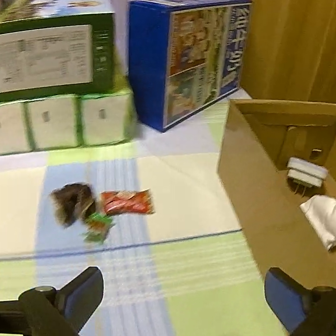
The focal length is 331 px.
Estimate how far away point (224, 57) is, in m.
0.635
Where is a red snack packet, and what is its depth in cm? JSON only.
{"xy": [128, 202], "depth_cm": 44.0}
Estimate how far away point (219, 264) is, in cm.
39.5
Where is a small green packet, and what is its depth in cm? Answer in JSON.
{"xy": [99, 228], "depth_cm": 40.4}
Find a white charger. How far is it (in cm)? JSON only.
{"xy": [306, 173], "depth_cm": 46.9}
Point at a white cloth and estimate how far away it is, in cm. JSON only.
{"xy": [331, 222], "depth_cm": 40.0}
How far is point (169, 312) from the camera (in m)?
0.340
